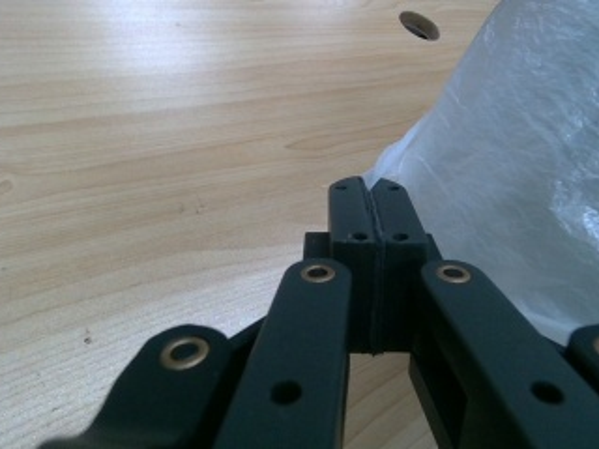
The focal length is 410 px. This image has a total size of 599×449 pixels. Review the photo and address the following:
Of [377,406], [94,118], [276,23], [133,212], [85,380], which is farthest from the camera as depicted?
[276,23]

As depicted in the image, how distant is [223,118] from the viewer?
0.909 ft

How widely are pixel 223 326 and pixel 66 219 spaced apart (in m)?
0.095

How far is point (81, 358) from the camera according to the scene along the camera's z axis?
182 mm

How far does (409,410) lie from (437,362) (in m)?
0.147

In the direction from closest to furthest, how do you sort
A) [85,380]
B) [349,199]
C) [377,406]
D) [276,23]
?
[349,199] < [85,380] < [377,406] < [276,23]

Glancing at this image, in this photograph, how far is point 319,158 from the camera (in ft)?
0.921

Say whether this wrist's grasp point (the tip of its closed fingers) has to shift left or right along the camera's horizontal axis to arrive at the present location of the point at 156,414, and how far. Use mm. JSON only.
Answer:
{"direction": "left", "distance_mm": 33}

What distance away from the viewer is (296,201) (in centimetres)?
25.6

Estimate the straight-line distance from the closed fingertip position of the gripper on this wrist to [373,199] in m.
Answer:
0.007

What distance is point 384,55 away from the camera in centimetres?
37.5

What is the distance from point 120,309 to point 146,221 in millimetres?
49

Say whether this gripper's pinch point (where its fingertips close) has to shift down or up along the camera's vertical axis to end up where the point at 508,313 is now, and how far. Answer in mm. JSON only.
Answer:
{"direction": "down", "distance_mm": 19}

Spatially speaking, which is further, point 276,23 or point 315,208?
point 276,23

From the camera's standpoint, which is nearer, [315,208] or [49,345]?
[49,345]

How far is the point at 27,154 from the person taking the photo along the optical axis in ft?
0.742

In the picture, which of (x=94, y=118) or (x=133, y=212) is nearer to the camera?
(x=133, y=212)

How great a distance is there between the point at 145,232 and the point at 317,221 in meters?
0.097

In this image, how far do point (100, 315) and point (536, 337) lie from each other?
0.609 feet

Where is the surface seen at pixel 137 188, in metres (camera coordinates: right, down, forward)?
(-0.088, -0.020, 0.232)

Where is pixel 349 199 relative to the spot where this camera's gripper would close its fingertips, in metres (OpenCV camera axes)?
(-0.002, -0.002, 0.001)

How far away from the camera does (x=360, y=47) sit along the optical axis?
0.370 metres

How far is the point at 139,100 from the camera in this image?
0.875ft

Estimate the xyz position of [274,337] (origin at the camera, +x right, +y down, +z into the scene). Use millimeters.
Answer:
(-4, 17, 62)

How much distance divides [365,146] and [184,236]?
0.149 m

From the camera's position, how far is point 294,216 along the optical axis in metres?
0.250

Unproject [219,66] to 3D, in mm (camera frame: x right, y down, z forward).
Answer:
(-57, -116, 304)
